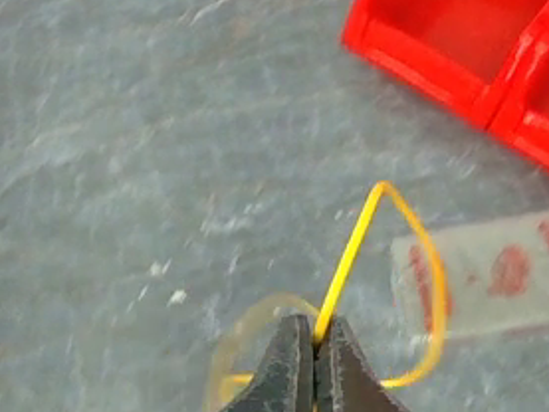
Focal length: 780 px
Has point (125, 365) got more than 300 millimetres of space between it and the camera?
yes
In the actual world, point (125, 365) is how far from point (16, 363)? Use mm. Don't use digits.
seventy millimetres
How far is point (264, 274) from me, looking through this camera? Use mm. Don't use digits.
five hundred one millimetres
For this image, determine the depth of point (492, 345). Use mm. Don't use digits.
four hundred sixty-six millimetres
How far is point (16, 363) from me, looking through this camera? Use mm. Don't use digits.
four hundred ninety-two millimetres
Does the gap between the lens and point (135, 256) exceed 300 millimetres?
yes
